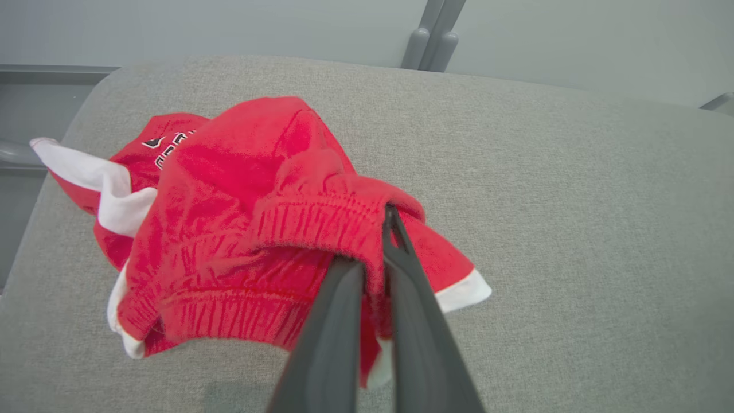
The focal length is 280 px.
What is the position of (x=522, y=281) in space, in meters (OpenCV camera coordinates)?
(0.135, 0.073, 0.239)

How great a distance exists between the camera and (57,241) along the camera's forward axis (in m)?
0.207

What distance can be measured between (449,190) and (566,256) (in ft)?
0.409

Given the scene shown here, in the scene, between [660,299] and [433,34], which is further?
[433,34]

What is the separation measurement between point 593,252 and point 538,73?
1.952 feet

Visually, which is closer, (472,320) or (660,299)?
(472,320)

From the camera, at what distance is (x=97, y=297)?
19.1 centimetres

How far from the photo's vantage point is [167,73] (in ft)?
0.944

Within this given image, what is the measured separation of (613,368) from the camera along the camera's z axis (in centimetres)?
22.5

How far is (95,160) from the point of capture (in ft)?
0.608

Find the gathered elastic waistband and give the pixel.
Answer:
[310, 223]

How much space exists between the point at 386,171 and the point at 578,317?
0.211 meters

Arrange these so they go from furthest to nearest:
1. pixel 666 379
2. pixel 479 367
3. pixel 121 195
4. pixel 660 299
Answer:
pixel 660 299 > pixel 666 379 > pixel 479 367 > pixel 121 195

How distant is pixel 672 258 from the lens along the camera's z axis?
0.917 ft

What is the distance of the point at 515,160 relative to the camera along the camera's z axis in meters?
0.295

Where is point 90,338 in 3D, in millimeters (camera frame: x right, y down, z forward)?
(-189, 97, 181)

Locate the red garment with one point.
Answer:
[230,189]

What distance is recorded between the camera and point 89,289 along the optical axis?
0.193 m

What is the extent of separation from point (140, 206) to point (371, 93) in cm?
23.4
